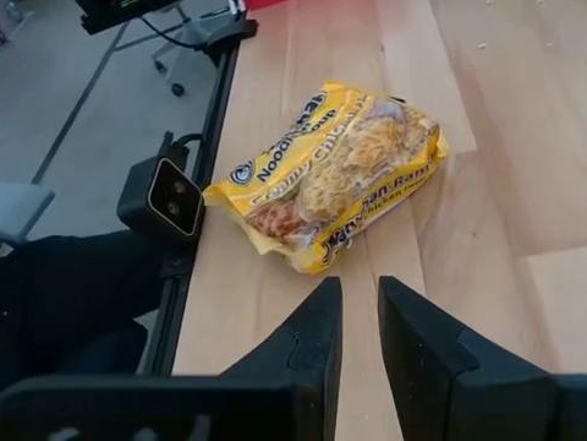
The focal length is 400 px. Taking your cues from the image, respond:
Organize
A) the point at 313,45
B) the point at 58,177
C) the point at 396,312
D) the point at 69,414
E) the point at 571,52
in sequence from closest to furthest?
the point at 69,414, the point at 396,312, the point at 571,52, the point at 313,45, the point at 58,177

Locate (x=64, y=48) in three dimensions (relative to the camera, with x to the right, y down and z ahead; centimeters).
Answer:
(-180.5, -136.2, 330.0)

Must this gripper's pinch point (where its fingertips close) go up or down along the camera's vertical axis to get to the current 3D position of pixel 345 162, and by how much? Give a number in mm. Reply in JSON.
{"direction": "up", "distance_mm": 52}

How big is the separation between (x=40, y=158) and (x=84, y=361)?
2.06 metres

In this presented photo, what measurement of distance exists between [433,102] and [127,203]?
0.22 metres

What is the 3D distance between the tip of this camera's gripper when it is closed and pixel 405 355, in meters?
0.03

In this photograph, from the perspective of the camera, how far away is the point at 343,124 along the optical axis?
0.789 feet

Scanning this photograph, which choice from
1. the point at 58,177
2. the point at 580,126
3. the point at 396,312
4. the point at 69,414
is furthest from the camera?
the point at 58,177

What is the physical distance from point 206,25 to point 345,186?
7.699 feet

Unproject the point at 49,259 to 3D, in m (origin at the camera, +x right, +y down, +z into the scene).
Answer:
(-0.416, 0.066, 0.714)

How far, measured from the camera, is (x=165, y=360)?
242 millimetres

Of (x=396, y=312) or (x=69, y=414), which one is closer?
(x=69, y=414)

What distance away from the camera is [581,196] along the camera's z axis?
19.6 centimetres

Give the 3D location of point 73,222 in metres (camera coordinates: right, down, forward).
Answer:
(-0.965, 0.008, 1.838)

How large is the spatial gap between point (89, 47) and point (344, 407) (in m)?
3.59

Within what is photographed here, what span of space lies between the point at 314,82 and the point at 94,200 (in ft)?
5.86

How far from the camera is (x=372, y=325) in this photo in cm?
20.2

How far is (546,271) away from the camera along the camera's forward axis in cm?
18.2

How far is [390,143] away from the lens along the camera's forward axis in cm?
21.7

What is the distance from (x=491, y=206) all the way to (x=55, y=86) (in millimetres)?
3326

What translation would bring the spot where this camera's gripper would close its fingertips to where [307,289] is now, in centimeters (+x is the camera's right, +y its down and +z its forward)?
(-1.1, 2.0, 12.2)

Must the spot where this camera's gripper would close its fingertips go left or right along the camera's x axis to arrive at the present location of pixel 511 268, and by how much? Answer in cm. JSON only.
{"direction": "right", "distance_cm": 9.0}

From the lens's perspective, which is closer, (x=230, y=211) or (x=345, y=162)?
(x=345, y=162)

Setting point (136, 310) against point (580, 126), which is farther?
point (136, 310)

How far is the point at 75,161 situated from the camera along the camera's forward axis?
2157 millimetres

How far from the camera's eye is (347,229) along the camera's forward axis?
0.21 metres

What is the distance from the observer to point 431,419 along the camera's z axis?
6.8 cm
